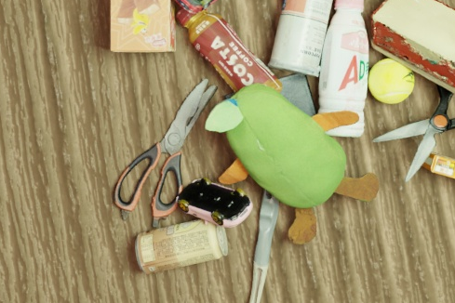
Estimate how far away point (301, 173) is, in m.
1.095
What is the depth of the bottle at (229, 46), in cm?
117.9
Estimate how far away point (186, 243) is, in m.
1.145
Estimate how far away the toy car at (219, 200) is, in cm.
116.0
